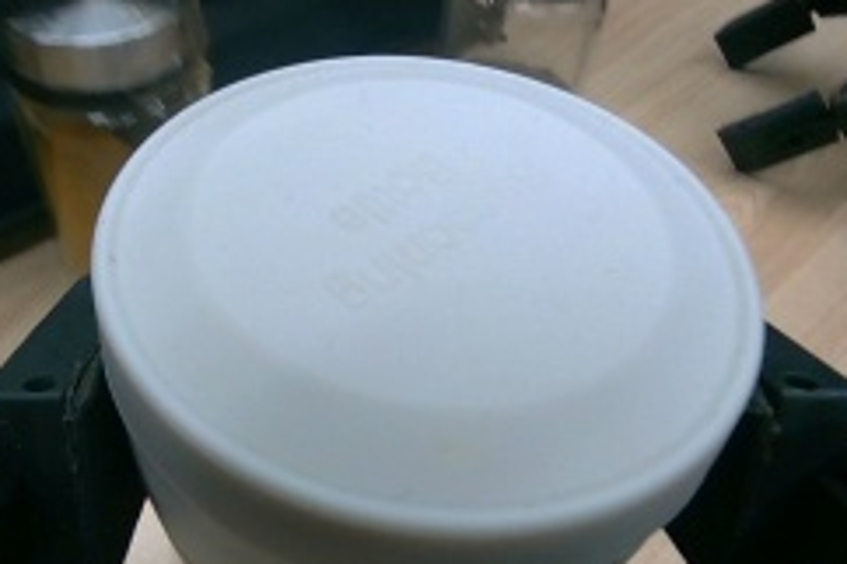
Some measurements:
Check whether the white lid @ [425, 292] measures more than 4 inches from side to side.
No
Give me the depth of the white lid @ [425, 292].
2.7 inches
